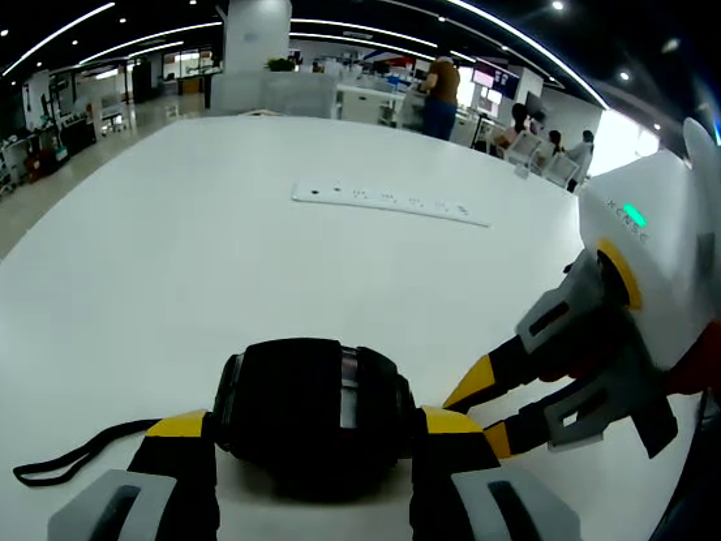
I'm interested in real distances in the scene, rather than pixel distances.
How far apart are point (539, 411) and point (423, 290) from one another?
0.162 metres

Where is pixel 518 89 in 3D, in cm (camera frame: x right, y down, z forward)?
(215.6, -234.7, 262.3)

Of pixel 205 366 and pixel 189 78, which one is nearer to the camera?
pixel 205 366

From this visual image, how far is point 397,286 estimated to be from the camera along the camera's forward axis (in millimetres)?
256

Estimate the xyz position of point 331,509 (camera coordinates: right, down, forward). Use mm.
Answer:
(-11, 129, 109)

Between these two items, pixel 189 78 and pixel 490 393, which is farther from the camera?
pixel 189 78

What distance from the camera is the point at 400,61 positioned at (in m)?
4.967

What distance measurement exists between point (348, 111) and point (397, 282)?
2954mm

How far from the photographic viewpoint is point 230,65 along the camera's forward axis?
3583 mm

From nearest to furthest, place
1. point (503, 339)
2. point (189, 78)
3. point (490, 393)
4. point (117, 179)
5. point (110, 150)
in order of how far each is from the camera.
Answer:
1. point (490, 393)
2. point (503, 339)
3. point (117, 179)
4. point (110, 150)
5. point (189, 78)

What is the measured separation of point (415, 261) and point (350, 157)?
31.7 centimetres

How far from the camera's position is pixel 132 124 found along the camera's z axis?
3.041 m

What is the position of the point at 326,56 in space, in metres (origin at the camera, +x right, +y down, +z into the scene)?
(-0.576, -4.751, 4.793)

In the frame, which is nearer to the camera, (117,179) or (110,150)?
(117,179)

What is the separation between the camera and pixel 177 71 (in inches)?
148.49

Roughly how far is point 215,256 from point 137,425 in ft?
0.557

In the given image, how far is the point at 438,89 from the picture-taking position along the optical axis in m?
2.297

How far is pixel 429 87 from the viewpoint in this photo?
7.667 ft

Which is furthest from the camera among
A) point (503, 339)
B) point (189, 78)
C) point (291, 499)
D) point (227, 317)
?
point (189, 78)

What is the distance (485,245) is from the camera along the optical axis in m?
0.355

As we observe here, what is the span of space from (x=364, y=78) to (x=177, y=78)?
153.70 inches

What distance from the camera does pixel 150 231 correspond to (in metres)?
0.246

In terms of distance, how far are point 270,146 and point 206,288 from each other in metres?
0.402
